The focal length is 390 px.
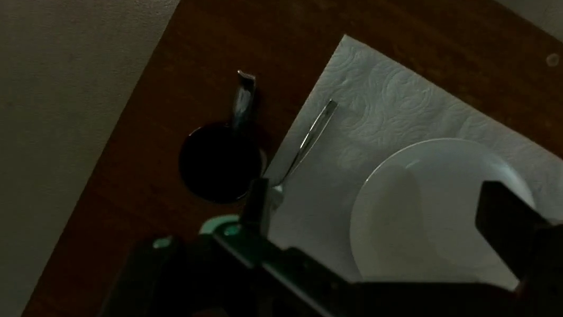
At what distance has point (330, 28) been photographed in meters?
0.46

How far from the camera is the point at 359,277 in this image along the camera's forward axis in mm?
496

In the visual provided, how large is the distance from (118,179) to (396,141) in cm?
35.2

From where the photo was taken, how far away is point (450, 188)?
1.521ft

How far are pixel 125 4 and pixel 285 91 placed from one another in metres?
1.01

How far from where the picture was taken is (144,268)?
0.326 ft

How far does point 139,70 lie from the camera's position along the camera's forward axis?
1286mm

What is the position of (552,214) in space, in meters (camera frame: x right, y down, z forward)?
(0.335, 0.069, 0.467)

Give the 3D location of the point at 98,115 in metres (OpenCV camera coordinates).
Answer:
(-0.610, -0.144, 1.321)

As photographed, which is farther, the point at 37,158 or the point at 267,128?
the point at 37,158

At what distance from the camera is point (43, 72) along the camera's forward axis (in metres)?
1.31

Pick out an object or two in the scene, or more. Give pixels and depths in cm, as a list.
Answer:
- paper towel (368, 118): 46.6 cm
- plate (428, 218): 47.3 cm

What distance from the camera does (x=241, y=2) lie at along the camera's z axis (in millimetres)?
458

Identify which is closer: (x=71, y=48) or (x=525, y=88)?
(x=525, y=88)

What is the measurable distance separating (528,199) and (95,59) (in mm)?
1285

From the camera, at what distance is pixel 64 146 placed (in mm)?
1346

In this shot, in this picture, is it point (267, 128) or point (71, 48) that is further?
point (71, 48)

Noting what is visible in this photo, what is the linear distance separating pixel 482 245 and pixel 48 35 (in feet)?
4.54
